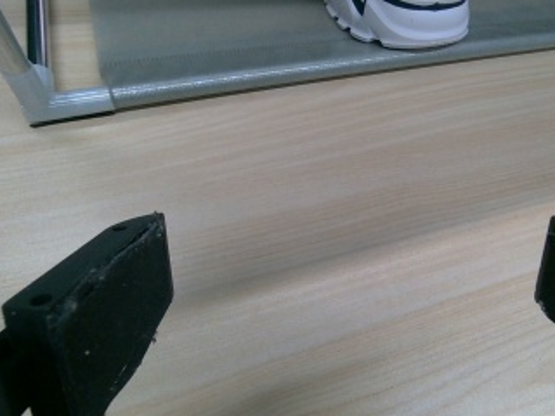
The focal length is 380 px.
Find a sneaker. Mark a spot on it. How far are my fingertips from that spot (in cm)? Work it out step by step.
Where the fingertips would meet: at (351, 233), depth ~ 11.4 cm
Sneaker: at (406, 23), depth ~ 20.9 cm
Forward = object depth - fingertip depth = 20.9 - 11.4 = 9.5 cm
Right of the fingertips ~ 3.9 cm
Down from the fingertips ~ -11.1 cm
Distance = sqrt(forward**2 + right**2 + down**2) = sqrt(9.5**2 + 3.9**2 + (-11.1)**2) = 15.1 cm
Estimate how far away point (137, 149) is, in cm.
17.1
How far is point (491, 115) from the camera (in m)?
0.22
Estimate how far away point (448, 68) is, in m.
0.24
